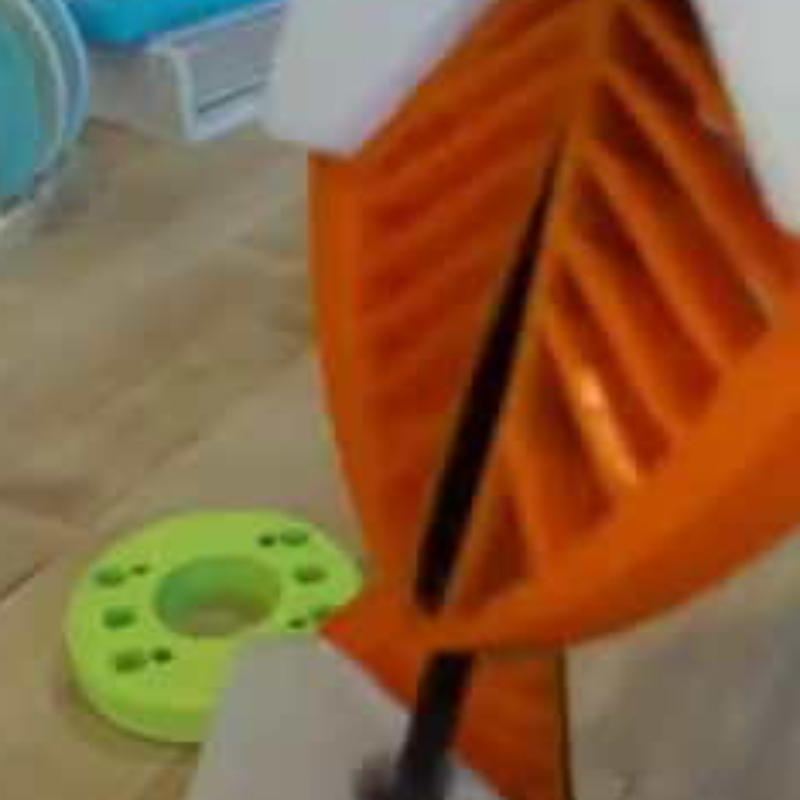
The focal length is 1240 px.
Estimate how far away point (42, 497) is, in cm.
45.3
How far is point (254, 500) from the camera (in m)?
0.460
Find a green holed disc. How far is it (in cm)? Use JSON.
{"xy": [206, 579], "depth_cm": 40.7}
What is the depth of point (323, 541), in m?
0.413
